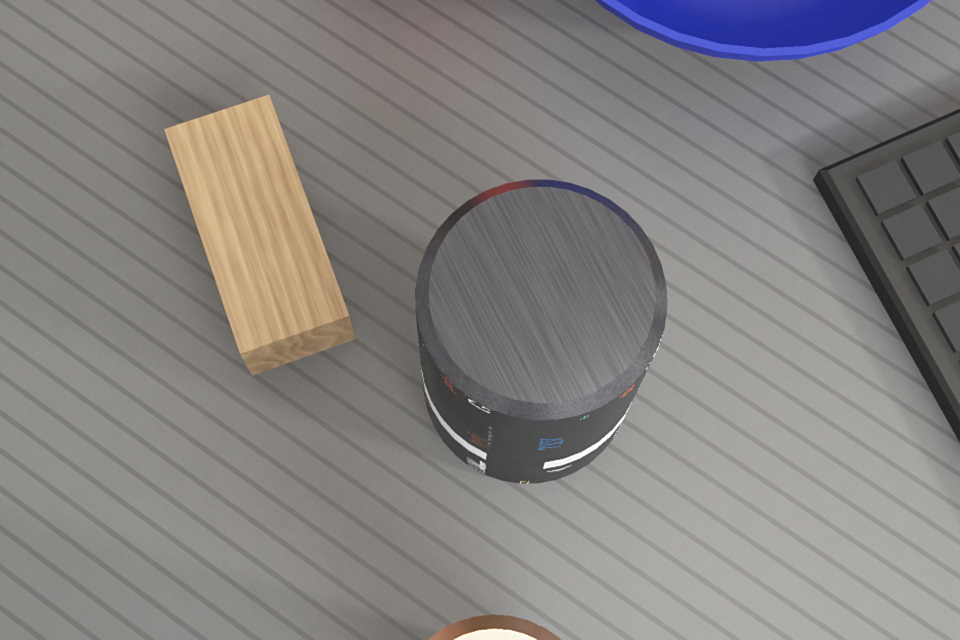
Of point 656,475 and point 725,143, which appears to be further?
point 725,143

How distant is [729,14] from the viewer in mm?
566

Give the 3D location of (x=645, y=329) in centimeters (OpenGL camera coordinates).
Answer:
(4.8, -0.3, -42.0)

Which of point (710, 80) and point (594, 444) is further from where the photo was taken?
point (710, 80)

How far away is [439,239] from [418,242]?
0.115 m

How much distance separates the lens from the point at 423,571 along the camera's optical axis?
0.508 metres

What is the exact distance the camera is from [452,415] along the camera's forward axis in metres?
0.458

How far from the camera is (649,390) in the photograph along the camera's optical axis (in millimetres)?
528

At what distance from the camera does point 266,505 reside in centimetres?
51.4

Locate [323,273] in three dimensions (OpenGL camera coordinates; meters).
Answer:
(-0.055, 0.016, -0.508)

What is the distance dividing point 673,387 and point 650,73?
0.125m

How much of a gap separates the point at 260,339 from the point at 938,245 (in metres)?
0.247

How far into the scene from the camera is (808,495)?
0.518 metres

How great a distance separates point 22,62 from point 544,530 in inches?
10.58

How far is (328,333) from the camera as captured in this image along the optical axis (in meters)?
0.514

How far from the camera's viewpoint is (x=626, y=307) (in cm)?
42.2
